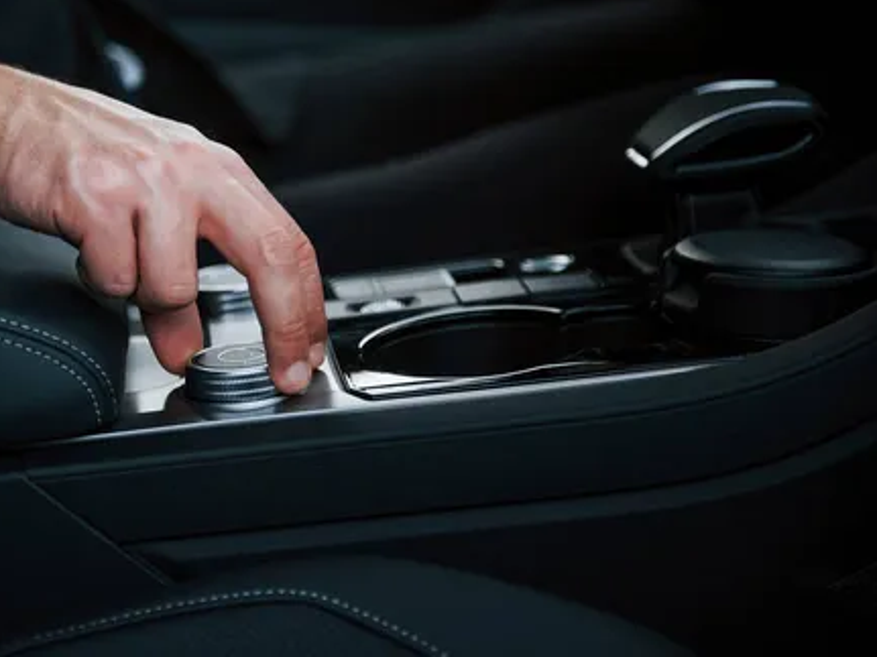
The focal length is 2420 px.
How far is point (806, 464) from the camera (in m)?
0.813
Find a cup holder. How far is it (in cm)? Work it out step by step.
Location: (505, 342)
Edges: (359, 350), (656, 332)
Apparent size = sqrt((656 - 359)^2 + (350 - 332)^2) = 298 px
Real size ≈ 11.3 cm
Distance = focal length * real size / apparent size = 2420 * 11.3 / 298 = 91.8 cm
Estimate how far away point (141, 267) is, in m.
0.833
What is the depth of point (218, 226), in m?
0.838
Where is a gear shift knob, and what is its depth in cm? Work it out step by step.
Location: (727, 135)
Edges: (627, 157), (825, 114)
Apparent size = sqrt((825 - 627)^2 + (157 - 114)^2) = 203 px
Real size ≈ 7.9 cm
Distance = focal length * real size / apparent size = 2420 * 7.9 / 203 = 94.2 cm
